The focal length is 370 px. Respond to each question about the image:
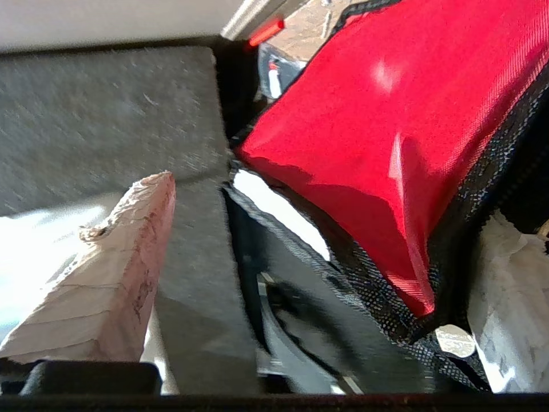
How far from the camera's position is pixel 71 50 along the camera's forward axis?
2.100 ft

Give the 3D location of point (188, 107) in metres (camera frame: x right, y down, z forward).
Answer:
(-0.163, -0.187, 0.700)

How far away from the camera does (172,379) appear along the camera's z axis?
0.834 m

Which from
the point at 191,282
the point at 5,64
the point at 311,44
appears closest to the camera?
the point at 311,44

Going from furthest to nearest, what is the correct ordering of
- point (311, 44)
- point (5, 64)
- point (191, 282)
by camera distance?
1. point (191, 282)
2. point (5, 64)
3. point (311, 44)

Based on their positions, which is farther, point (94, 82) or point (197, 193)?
point (197, 193)

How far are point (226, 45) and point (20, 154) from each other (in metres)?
0.432

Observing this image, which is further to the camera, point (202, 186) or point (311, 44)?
point (202, 186)

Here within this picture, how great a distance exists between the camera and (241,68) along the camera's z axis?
75.9cm

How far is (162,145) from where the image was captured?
0.702 metres

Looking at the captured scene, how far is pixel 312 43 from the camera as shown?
505 millimetres

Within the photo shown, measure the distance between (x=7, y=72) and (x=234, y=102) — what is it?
1.309 ft

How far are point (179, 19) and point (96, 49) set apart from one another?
0.200 metres

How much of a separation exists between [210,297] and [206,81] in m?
0.460

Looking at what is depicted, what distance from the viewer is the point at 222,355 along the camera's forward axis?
86.4 cm

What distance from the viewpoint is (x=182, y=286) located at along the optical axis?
0.802 metres

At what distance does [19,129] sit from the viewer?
63.1 cm

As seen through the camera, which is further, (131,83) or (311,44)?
(131,83)

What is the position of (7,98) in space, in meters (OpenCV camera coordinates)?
(-0.453, -0.183, 0.617)

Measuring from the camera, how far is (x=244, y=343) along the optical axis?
876 millimetres

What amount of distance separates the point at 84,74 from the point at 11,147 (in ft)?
0.590

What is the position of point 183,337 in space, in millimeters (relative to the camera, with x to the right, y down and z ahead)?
(-206, 298, 828)

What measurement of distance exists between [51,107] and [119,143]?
0.126 metres
